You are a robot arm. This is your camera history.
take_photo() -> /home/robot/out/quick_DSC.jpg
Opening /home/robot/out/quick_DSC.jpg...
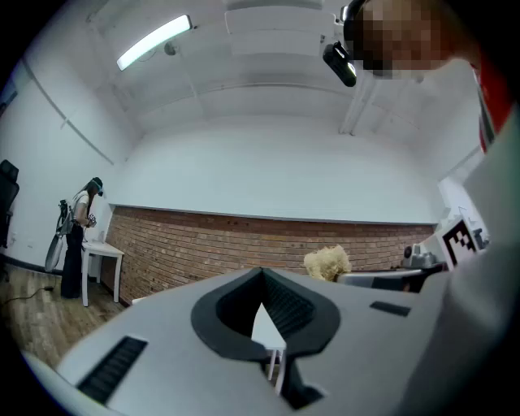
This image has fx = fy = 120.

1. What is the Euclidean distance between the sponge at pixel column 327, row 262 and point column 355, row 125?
2.19 m
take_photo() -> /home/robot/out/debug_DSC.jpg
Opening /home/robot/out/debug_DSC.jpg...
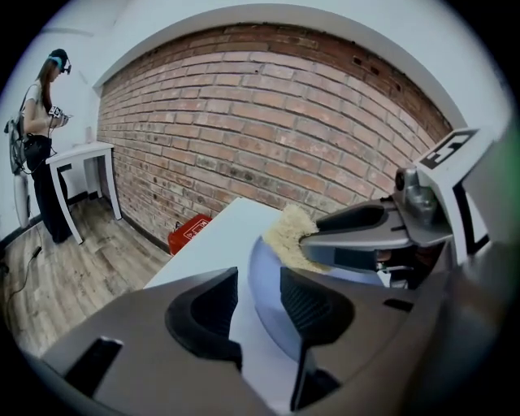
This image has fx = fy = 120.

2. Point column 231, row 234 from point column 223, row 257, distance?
0.05 m
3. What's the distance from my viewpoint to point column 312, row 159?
0.39 m
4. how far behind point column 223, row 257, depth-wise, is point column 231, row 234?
0.05 m
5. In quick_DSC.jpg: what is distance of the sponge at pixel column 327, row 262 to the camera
0.13 m
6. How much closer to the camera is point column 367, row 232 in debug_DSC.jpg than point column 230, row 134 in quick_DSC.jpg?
1.45 m
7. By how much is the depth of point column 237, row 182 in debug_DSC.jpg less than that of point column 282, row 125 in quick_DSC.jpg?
1.07 m
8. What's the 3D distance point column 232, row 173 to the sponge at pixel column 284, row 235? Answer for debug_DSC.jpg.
0.41 m
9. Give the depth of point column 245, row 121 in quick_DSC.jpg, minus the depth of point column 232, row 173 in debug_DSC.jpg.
1.16 m
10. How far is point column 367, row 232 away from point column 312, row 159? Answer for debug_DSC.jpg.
0.38 m
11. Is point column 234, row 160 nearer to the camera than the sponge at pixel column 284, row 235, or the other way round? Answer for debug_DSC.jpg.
The sponge at pixel column 284, row 235
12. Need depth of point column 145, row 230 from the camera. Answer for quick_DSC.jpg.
1.24 m
